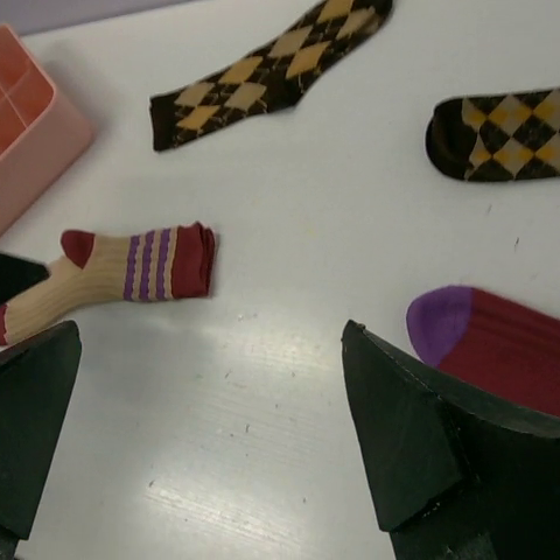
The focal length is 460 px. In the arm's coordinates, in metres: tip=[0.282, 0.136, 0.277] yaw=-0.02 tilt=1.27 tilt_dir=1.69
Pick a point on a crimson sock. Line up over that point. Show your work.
Crimson sock: pixel (525, 356)
Going straight down, the gripper lands at: (360, 405)
Offset right in the image: about 0.121 m
Offset up in the image: about 0.028 m
Image right, in the arm's axes = (cos(yaw), sin(yaw)) = (cos(-0.02), sin(-0.02)) = (1.000, -0.020)
Image up, in the arm's axes = (-sin(yaw), cos(yaw)) = (0.020, 1.000)
Move = offset right * image right + offset up * image up = 0.121 * (1.000, -0.020) + 0.028 * (0.020, 1.000) = (0.122, 0.026) m
New position = tip + move = (0.282, 0.136) + (0.122, 0.026) = (0.404, 0.162) m
Length of the move = sqrt(0.122^2 + 0.026^2) = 0.125 m
Lined up before the move (within 0.02 m)? 0.125 >= 0.02, so no
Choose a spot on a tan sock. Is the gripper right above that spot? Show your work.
Tan sock: pixel (160, 265)
Going straight down, the gripper lands at: (360, 405)
Offset right in the image: about -0.189 m
Offset up in the image: about 0.149 m
Image right, in the arm's axes = (cos(yaw), sin(yaw)) = (cos(-0.02), sin(-0.02)) = (1.000, -0.020)
Image up, in the arm's axes = (-sin(yaw), cos(yaw)) = (0.020, 1.000)
Move = offset right * image right + offset up * image up = -0.189 * (1.000, -0.020) + 0.149 * (0.020, 1.000) = (-0.186, 0.153) m
New position = tip + move = (0.282, 0.136) + (-0.186, 0.153) = (0.096, 0.289) m
Length of the move = sqrt((-0.186)^2 + 0.153^2) = 0.241 m
Lined up (within 0.02 m)? 0.241 >= 0.02, so no
